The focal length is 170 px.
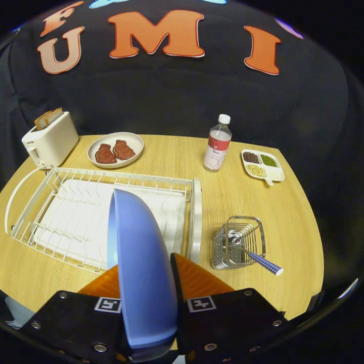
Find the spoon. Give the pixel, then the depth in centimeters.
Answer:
(254,256), 22.7 centimeters

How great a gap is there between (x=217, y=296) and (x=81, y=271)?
0.311m

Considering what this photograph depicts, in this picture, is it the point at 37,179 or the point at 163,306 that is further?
the point at 37,179

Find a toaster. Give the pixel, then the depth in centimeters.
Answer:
(51, 141), 37.7 centimeters

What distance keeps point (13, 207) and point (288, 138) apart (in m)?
1.136

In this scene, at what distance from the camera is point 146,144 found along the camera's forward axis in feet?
1.880

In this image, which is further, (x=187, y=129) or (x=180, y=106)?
(x=187, y=129)

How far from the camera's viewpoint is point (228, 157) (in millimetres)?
554

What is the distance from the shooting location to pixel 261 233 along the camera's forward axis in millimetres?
256

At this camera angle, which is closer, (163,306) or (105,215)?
(163,306)

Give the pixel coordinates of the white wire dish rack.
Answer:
(78, 213)

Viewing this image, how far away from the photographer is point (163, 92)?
1.764 feet

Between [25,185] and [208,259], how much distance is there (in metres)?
0.612

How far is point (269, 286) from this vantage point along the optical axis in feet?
0.842

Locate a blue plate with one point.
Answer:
(141,267)

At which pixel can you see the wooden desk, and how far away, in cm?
(245,197), 43.5 cm

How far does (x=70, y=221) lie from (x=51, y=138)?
303 mm

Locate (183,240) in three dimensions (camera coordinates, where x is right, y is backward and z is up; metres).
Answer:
(0.005, -0.325, -0.138)

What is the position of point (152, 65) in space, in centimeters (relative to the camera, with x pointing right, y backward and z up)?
(-7.8, -44.6, 48.3)

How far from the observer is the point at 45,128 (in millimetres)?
368

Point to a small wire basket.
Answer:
[239, 242]

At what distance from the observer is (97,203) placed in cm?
35.8

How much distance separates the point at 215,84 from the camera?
0.504m
